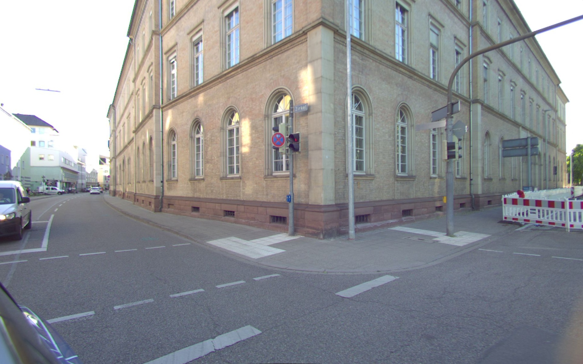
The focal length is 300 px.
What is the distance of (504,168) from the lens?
67.5ft

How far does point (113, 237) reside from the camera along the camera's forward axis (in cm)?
990

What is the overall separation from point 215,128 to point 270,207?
5.00 metres

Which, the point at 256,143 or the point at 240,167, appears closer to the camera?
the point at 256,143

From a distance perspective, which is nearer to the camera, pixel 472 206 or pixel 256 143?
pixel 256 143

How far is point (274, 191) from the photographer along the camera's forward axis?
10.1 metres

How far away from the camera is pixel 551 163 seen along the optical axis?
3366 centimetres

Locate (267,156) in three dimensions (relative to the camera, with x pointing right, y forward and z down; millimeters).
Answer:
(-655, 10374, -818)

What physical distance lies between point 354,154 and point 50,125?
8460cm

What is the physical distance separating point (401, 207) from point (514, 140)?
56.4 ft

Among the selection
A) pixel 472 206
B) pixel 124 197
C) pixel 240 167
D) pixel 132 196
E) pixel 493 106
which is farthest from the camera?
pixel 124 197

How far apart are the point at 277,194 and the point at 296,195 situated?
93 cm

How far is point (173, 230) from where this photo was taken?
35.7 ft

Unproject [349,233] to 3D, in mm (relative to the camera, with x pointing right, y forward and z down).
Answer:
(1865, 8987, 1515)

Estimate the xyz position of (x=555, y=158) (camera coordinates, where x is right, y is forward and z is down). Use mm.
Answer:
(31684, 35691, -2600)

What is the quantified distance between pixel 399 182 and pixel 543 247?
4.55 metres

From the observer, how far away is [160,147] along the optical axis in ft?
57.4

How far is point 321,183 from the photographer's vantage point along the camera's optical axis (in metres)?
8.43

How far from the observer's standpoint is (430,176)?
13.2 meters

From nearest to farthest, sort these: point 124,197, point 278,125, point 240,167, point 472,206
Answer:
point 278,125
point 240,167
point 472,206
point 124,197

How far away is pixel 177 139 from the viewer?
629 inches

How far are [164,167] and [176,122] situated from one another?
2.83 meters

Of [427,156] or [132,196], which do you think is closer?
[427,156]
